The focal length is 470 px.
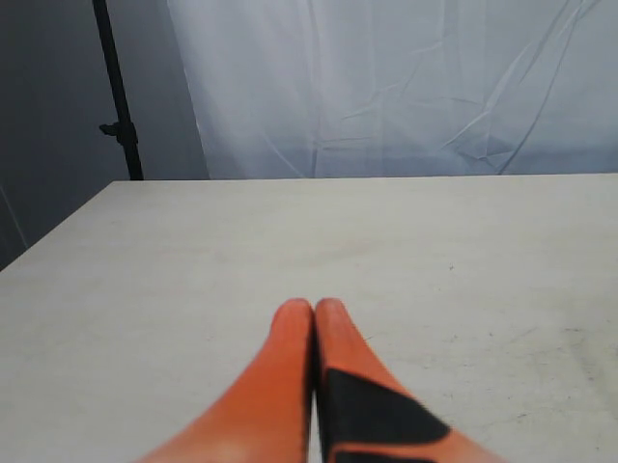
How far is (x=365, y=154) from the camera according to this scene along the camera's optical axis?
766 mm

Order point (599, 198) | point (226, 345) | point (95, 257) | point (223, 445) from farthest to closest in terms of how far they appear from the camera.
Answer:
point (599, 198) → point (95, 257) → point (226, 345) → point (223, 445)

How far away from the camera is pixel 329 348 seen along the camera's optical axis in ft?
0.30

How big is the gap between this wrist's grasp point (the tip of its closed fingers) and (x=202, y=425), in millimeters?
55

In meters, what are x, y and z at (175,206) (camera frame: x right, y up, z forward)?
(-0.184, 0.004, 0.660)

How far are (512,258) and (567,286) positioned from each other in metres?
0.06

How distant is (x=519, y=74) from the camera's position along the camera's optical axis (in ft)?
2.22

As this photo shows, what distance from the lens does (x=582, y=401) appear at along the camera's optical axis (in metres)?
0.33

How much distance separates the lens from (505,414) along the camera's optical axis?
329 millimetres

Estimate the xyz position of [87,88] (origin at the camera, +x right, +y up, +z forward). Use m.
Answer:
(-0.494, 0.273, 1.075)

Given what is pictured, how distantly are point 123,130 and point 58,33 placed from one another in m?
0.43

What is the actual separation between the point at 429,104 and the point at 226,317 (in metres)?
0.46

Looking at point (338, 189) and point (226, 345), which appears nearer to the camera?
point (226, 345)

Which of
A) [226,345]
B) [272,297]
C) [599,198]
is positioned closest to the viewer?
[226,345]

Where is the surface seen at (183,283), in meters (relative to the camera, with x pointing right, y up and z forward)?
(-0.128, -0.076, 0.494)

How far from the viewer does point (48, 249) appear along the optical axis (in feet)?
1.91

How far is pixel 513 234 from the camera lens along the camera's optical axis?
533 millimetres

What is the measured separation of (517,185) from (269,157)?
379 mm

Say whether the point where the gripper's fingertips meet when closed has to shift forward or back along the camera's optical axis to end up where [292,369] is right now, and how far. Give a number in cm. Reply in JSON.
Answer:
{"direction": "back", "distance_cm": 3.6}

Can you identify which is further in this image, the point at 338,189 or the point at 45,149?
the point at 45,149

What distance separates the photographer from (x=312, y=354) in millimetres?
98

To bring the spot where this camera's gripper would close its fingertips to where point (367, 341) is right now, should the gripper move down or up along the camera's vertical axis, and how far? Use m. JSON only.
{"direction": "down", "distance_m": 0.078}

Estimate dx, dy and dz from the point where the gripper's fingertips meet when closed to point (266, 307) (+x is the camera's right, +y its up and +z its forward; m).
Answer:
(-0.041, -0.060, 0.329)

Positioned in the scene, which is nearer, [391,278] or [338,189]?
[391,278]

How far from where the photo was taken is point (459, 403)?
0.34 meters

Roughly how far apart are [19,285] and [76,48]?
698 mm

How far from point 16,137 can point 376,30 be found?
954 mm
